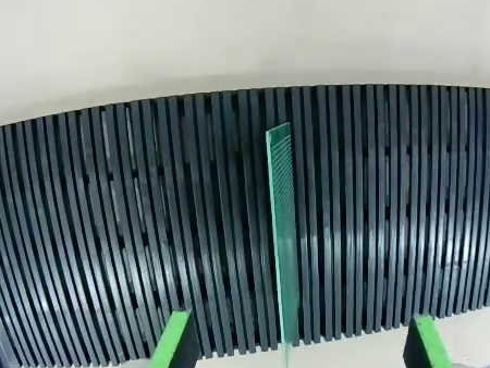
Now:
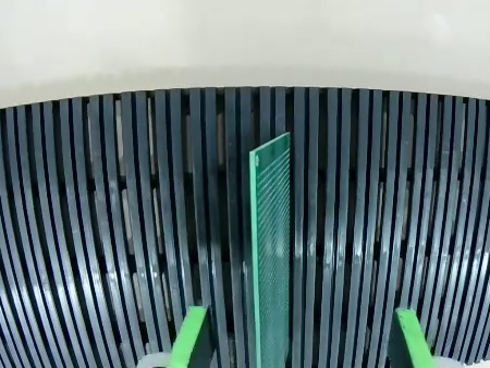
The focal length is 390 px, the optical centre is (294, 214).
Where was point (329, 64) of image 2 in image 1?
[316, 67]
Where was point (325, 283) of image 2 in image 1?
[325, 245]
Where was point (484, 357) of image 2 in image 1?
[469, 308]
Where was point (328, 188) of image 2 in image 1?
[322, 165]
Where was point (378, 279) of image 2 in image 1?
[369, 240]
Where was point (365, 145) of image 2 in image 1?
[349, 129]
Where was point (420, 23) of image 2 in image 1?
[389, 28]
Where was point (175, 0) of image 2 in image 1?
[190, 22]
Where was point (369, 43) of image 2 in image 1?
[348, 47]
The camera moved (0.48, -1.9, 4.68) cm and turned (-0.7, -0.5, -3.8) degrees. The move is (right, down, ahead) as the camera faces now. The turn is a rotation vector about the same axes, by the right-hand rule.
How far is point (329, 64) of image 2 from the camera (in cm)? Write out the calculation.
Match in image 1: (316, 67)
Lens distortion: too large to triangulate
Depth by eye ~ 19.4 cm
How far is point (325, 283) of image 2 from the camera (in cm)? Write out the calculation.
Match in image 1: (325, 245)
Lens distortion: small
Corrected for the turn = (325, 245) rotated by (0.7, 0.5, 3.8) degrees = (326, 242)
Parallax in y = 242 - 283 = -41 px
Pixels from centre = 242 - 214 = 28 px
Depth = (focal length * move down - pixels from centre * move ahead) / parallax = (390 * (-1.9) - 28 * 4.68) / (-41) = (-741 - 131.04) / (-41) = -872.04 / (-41) = 21.3 cm
